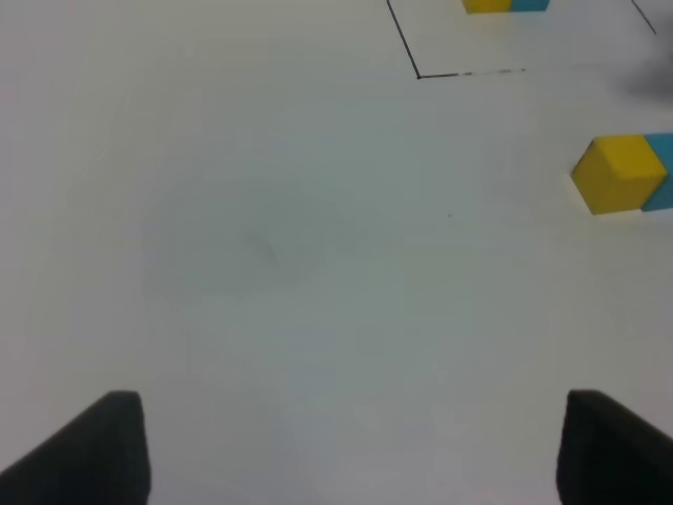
Tell me the distance between the camera and point column 619, row 327. Write numbers in words. Answer: four hundred ten millimetres
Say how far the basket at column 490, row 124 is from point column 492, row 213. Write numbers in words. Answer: no basket visible
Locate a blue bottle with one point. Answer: not in view
